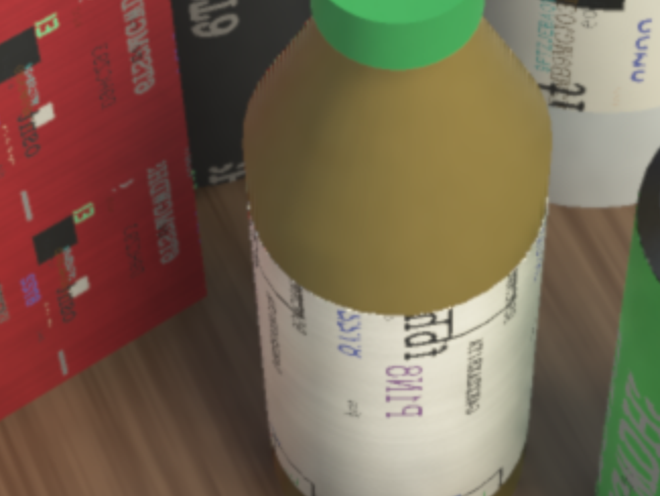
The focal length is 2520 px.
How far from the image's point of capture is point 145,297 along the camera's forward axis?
22.78 inches

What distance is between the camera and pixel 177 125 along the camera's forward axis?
0.534 meters

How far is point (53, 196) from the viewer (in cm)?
52.5

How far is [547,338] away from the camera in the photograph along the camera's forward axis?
1.929ft

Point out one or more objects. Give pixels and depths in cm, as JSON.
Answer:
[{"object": "bottle", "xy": [397, 230], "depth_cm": 45.0}]

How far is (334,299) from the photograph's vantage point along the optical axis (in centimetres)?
46.9

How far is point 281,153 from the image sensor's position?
45.5 centimetres

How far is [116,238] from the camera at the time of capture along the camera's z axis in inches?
21.75
